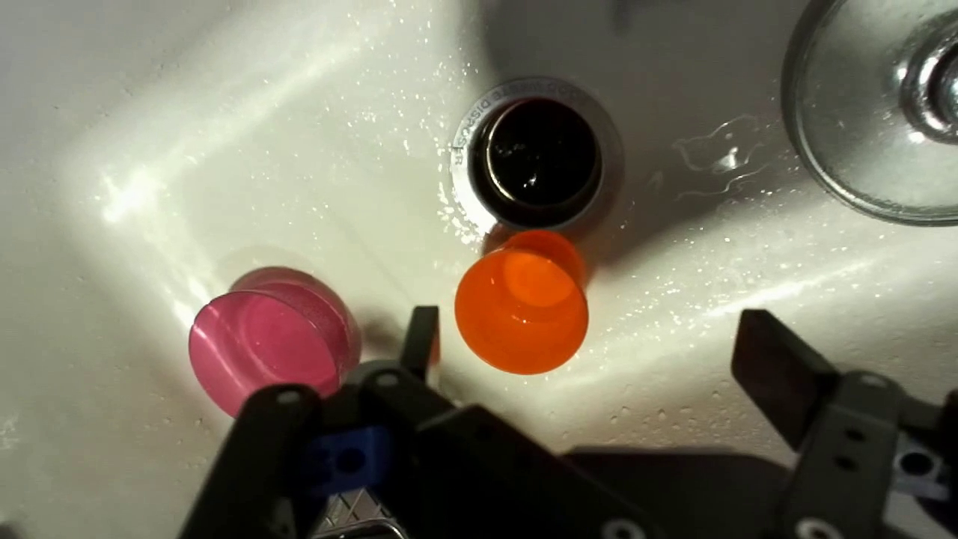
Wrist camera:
**Question:** If a push sent the drain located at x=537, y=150 sliding toward the round cup located at x=274, y=334, which direction would it head from the camera's viewpoint, left or right?
[A] right [B] left
**Answer:** B

**Question:** To place a cup beside the round cup located at x=274, y=334 on the side away from the drain, should it go right or left of the round cup located at x=274, y=334 in the image?
[A] left [B] right
**Answer:** A

**Question:** Cropping slivers off the image's upper edge, which object is lost sooner, the round cup located at x=274, y=334 or the drain?
[A] the round cup [B] the drain
**Answer:** B

